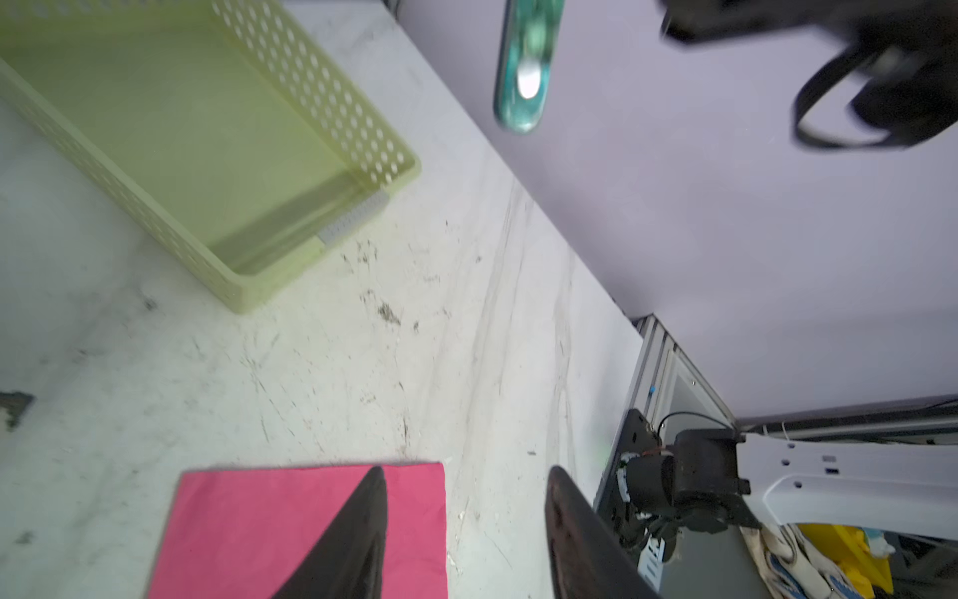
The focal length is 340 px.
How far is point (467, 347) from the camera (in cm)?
39.6
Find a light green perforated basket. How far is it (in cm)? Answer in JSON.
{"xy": [194, 101], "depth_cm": 32.6}
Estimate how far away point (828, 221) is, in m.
0.45
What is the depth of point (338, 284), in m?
0.34
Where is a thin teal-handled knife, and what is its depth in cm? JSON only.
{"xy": [530, 30], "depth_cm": 8.1}
